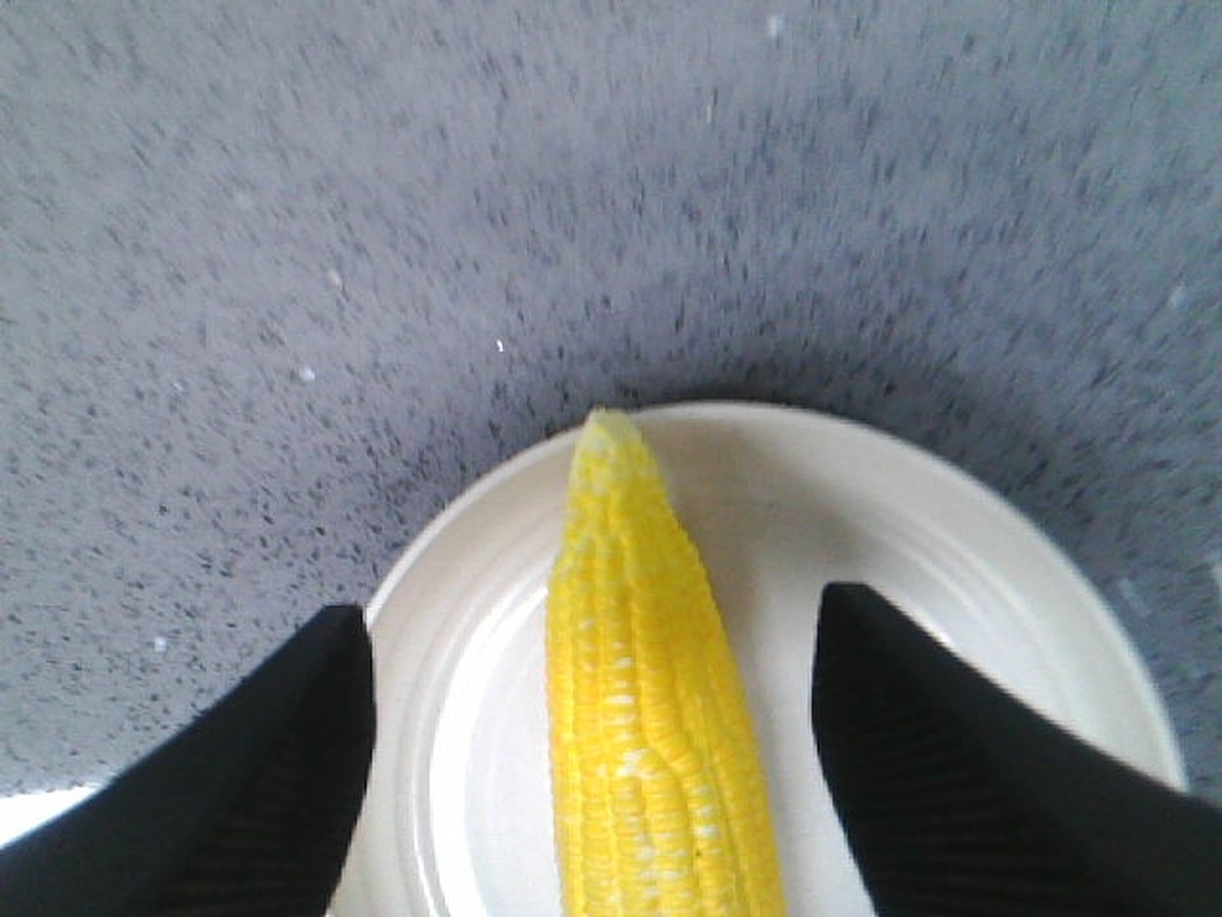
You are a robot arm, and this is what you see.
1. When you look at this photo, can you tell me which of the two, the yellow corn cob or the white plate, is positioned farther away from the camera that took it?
The white plate
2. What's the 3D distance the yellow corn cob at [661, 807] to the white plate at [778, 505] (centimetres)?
7.7 cm
